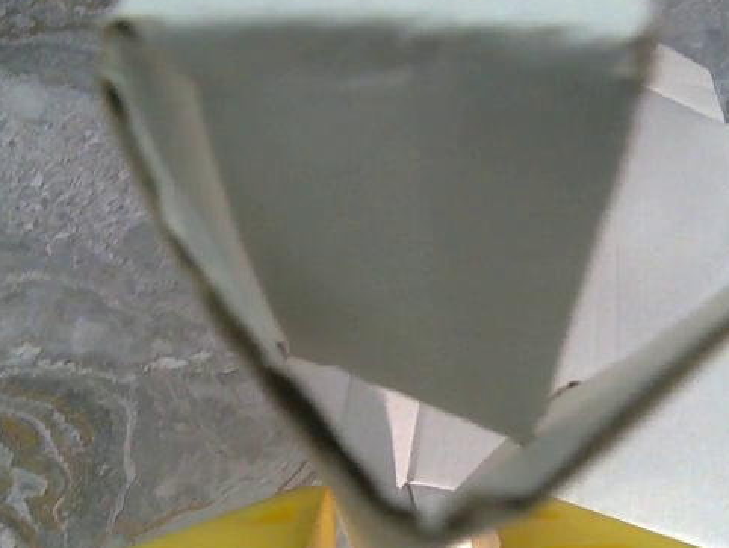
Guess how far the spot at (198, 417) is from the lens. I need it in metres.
0.154

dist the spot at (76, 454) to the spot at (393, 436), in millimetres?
78

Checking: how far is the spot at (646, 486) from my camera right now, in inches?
7.0

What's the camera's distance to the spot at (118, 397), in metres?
0.150

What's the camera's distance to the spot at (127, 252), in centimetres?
16.6

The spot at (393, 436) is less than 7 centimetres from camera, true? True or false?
False.

